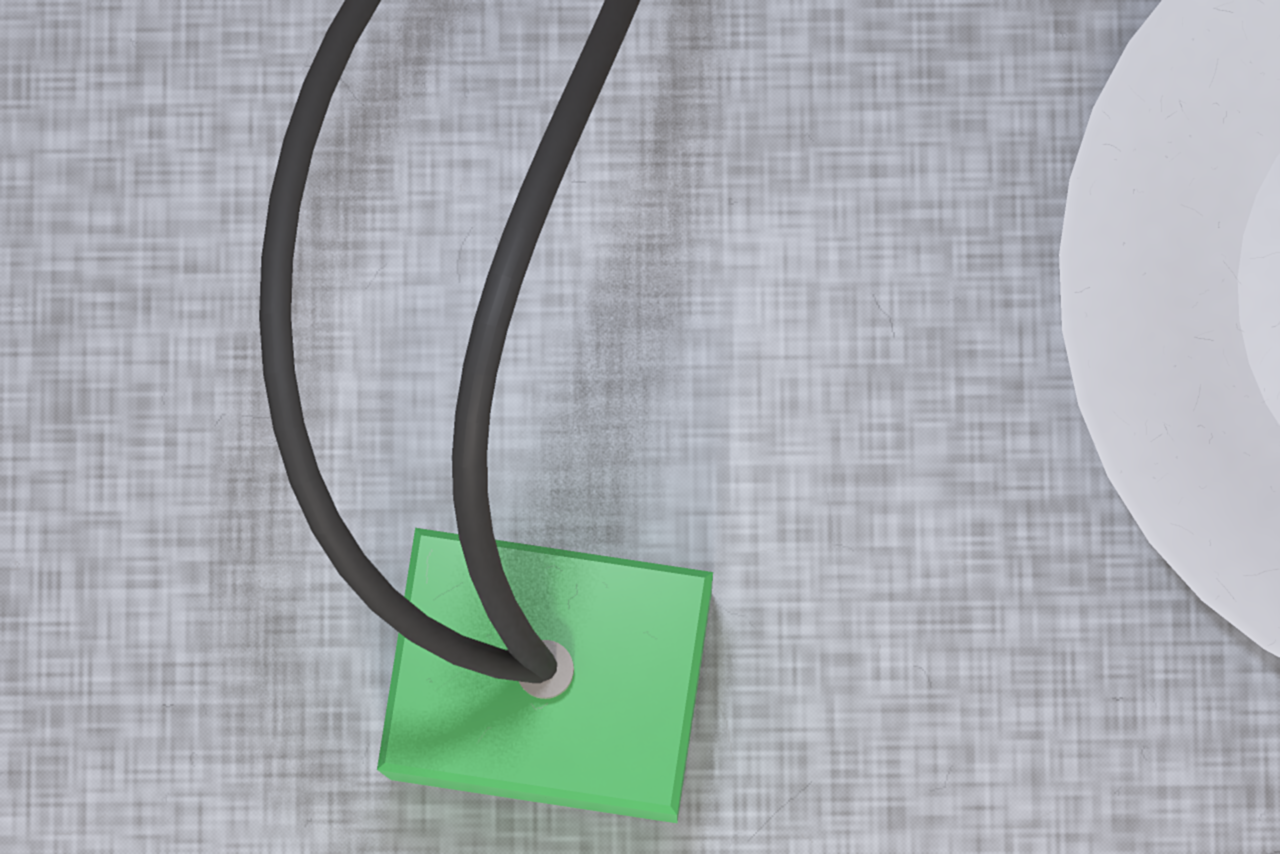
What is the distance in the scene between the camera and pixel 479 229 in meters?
1.165

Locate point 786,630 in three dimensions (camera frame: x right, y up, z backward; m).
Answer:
(0.040, -0.055, -1.150)

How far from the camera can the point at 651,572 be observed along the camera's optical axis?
1095 mm

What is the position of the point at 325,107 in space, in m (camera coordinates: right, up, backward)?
(-0.074, 0.075, -0.999)

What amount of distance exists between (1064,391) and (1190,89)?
89 millimetres

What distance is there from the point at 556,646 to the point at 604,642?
0.043 ft

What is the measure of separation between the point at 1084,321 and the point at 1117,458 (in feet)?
0.124

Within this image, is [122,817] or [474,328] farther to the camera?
[122,817]

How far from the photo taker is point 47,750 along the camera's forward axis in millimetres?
1148

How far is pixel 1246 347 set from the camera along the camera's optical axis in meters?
1.155

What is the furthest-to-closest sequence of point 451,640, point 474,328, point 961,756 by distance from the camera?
point 961,756
point 451,640
point 474,328

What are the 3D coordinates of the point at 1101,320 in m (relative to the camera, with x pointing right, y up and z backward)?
(0.124, 0.029, -1.140)

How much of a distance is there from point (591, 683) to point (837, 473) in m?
0.106

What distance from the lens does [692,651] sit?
43.00 inches

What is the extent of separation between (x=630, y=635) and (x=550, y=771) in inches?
1.59

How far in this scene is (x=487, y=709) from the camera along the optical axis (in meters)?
1.091

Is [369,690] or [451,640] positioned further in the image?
[369,690]

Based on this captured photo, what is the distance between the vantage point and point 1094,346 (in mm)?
1137

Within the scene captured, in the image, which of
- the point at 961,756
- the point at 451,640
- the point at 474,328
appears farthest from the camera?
the point at 961,756

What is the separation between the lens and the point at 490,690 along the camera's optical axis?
42.97 inches

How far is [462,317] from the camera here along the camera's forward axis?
116.2 centimetres

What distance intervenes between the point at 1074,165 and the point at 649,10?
126 mm

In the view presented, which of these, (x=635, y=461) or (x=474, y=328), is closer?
(x=474, y=328)
